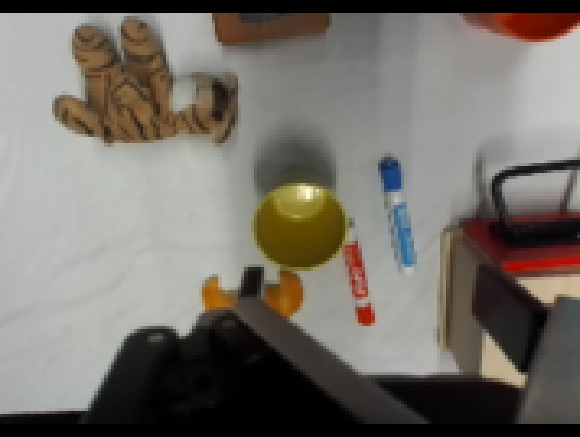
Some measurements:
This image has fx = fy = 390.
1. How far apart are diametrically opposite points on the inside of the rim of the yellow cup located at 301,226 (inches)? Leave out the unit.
2.7
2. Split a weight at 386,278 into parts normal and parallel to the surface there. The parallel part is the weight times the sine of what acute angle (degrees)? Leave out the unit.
0
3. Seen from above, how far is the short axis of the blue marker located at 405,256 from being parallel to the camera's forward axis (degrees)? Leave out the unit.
74
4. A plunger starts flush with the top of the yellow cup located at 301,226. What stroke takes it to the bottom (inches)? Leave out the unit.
2.6
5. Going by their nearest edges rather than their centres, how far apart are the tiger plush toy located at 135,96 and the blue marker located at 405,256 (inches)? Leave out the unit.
5.4
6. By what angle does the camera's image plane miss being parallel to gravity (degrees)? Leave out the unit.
69
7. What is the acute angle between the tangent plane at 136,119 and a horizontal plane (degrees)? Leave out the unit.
28
